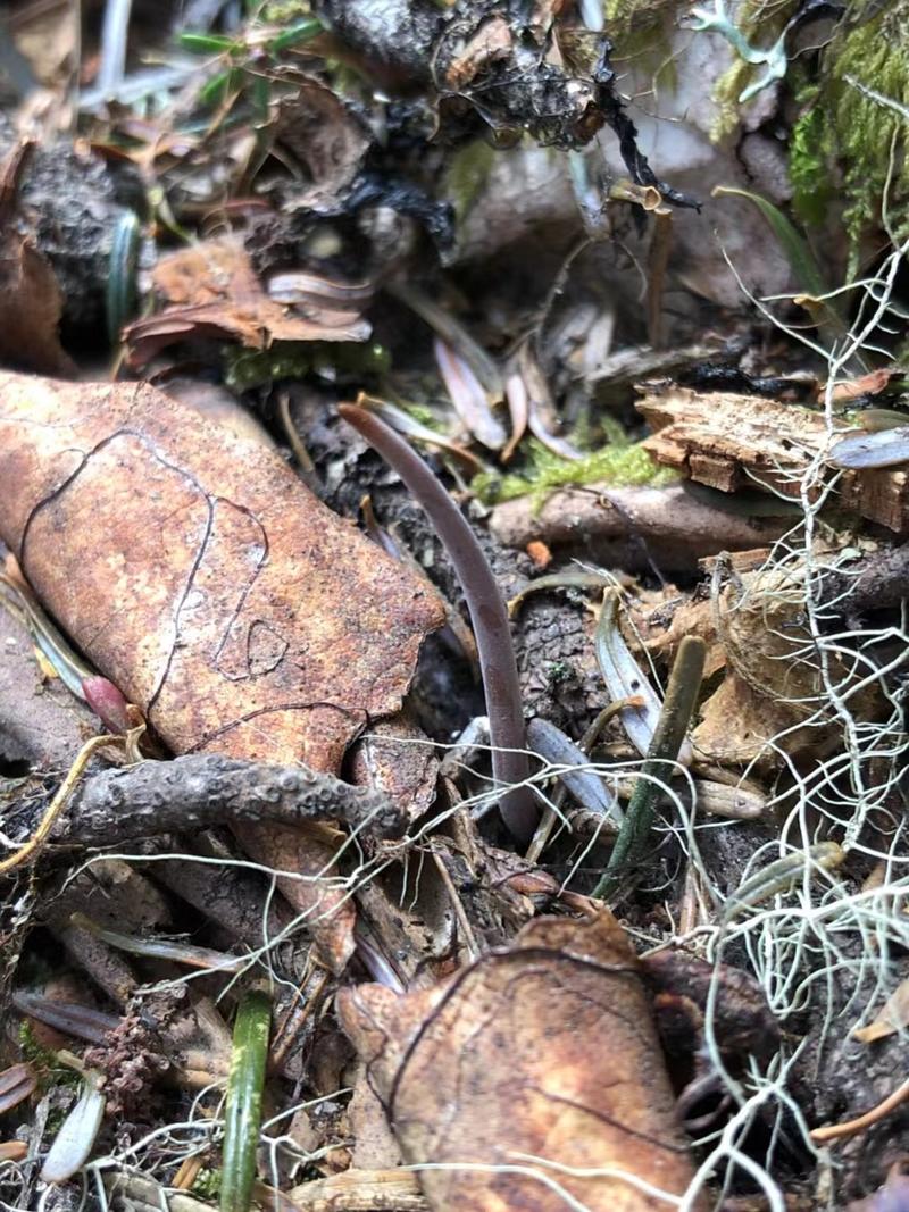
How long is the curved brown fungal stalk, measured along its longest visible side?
In real life, the curved brown fungal stalk is about 35mm long.
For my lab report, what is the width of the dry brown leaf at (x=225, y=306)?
Measured across, the dry brown leaf at (x=225, y=306) comes to 10mm.
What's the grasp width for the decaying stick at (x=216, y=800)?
Side to side, the width of the decaying stick at (x=216, y=800) is about 5mm.
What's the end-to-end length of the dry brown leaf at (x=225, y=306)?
At its longest, the dry brown leaf at (x=225, y=306) measures roughly 23mm.
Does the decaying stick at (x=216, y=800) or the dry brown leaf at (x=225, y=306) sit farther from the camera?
From the camera's viewpoint, the farther of the decaying stick at (x=216, y=800) and the dry brown leaf at (x=225, y=306) is the dry brown leaf.
